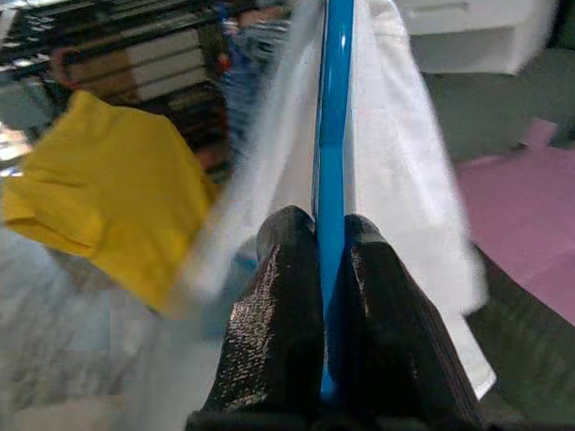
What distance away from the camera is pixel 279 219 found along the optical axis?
91mm

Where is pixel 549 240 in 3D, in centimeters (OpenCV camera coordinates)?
(38.4, 3.7, 55.5)

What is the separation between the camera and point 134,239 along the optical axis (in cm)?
67.5

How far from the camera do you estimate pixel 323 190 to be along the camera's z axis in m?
0.084

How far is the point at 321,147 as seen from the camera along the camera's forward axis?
8.9 cm

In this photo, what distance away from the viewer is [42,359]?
1079mm

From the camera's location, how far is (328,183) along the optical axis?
0.085m

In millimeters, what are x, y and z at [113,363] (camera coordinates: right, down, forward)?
(-461, 392, 1015)

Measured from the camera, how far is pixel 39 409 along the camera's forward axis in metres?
0.947

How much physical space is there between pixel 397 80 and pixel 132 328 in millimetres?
1140

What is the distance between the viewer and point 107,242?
0.624m

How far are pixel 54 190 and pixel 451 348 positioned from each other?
1.990 ft

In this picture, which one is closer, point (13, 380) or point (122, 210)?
point (122, 210)

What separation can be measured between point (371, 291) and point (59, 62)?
68.9 cm

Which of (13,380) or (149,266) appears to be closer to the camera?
(149,266)

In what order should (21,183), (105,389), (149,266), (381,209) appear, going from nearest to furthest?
1. (381,209)
2. (21,183)
3. (149,266)
4. (105,389)

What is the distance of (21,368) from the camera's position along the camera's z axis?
107.3 centimetres

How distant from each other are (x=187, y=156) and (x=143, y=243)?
23.5 cm

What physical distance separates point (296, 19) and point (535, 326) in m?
0.538

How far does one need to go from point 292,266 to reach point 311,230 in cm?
1.8

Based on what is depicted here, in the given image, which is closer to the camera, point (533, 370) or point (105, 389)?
point (533, 370)

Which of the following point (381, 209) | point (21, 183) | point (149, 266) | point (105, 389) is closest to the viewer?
point (381, 209)

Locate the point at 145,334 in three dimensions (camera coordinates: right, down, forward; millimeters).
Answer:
(-399, 333, 1074)
